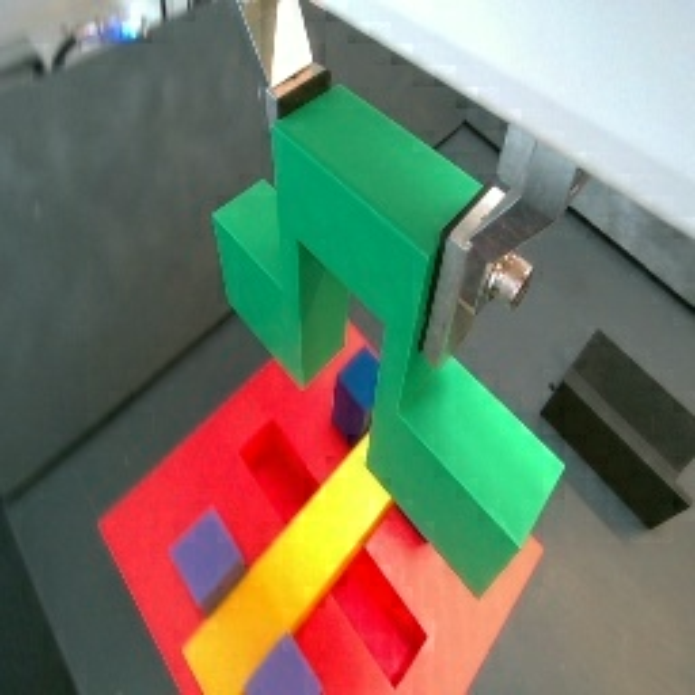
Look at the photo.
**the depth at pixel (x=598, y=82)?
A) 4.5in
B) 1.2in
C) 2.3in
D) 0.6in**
C

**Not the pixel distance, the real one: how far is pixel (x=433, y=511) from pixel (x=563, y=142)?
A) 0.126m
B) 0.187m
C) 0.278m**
A

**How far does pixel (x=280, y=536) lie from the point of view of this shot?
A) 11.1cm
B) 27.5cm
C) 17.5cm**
B

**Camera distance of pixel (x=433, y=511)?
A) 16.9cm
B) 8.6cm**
A

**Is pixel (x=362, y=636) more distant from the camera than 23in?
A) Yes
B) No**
B

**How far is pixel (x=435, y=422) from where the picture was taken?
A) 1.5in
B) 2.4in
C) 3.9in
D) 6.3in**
D

